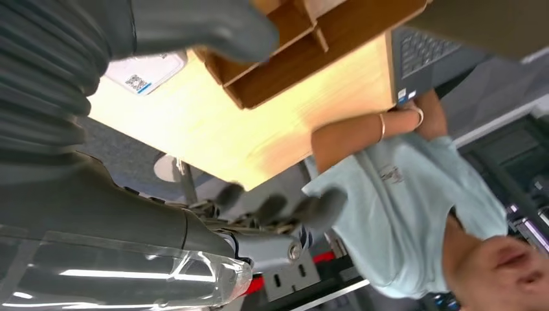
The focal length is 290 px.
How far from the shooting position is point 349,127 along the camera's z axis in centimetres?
52.5

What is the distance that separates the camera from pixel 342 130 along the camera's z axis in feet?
1.722

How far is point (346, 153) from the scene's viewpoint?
0.530 metres

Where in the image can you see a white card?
(145, 72)
